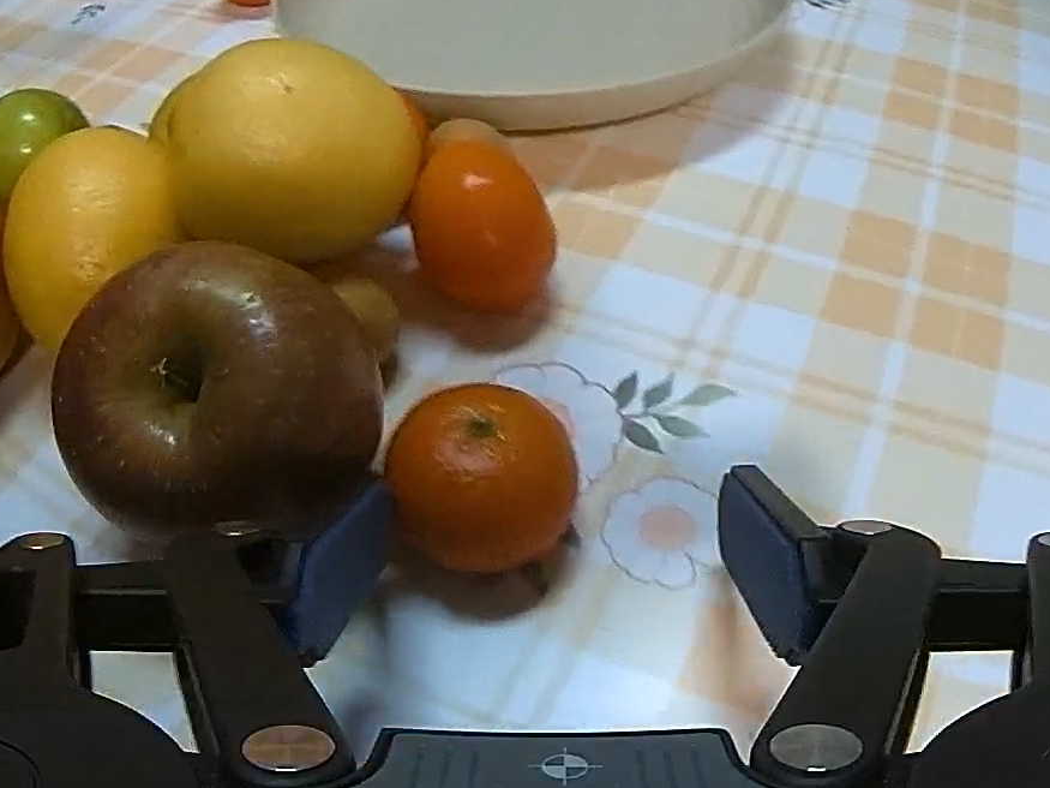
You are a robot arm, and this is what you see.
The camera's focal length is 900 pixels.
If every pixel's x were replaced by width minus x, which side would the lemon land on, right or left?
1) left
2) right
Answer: 2)
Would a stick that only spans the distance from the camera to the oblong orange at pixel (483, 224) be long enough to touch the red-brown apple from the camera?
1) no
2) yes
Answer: 2)
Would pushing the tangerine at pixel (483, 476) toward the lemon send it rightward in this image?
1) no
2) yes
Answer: 1)
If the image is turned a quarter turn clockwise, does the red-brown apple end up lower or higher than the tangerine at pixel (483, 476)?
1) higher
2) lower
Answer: 1)
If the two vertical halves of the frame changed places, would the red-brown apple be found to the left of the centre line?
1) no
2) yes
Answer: 1)
